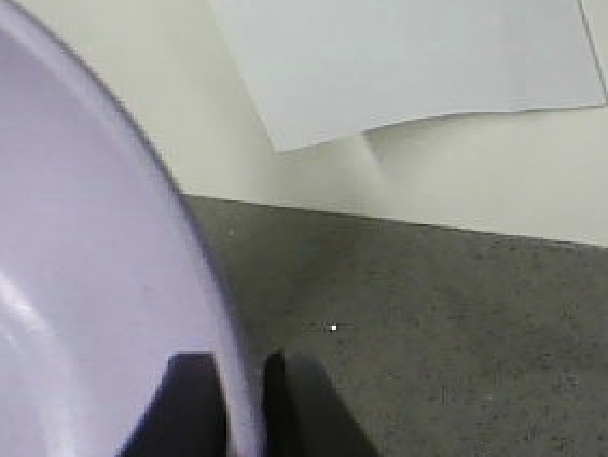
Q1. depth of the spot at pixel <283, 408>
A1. Roughly 10.3 cm

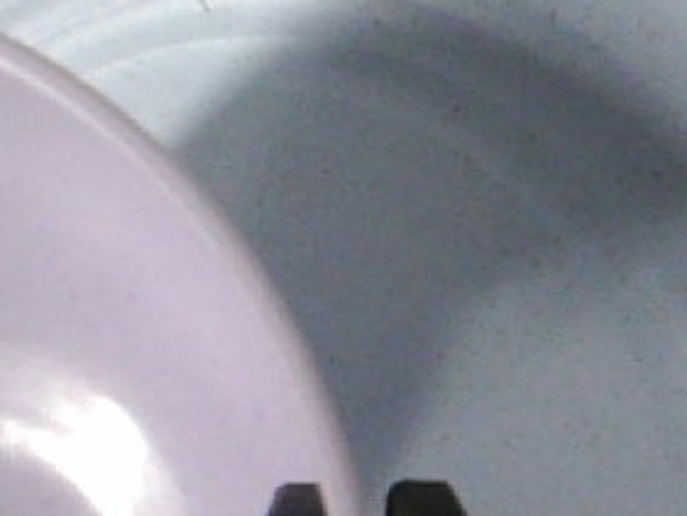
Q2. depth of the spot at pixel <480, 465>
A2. Roughly 16.7 cm

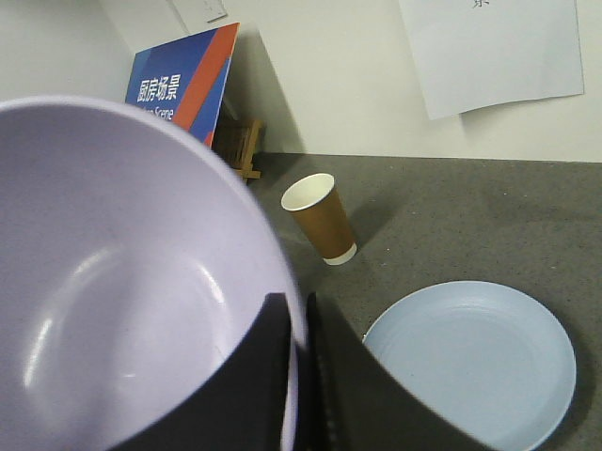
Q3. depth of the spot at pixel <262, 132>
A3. Roughly 118.3 cm

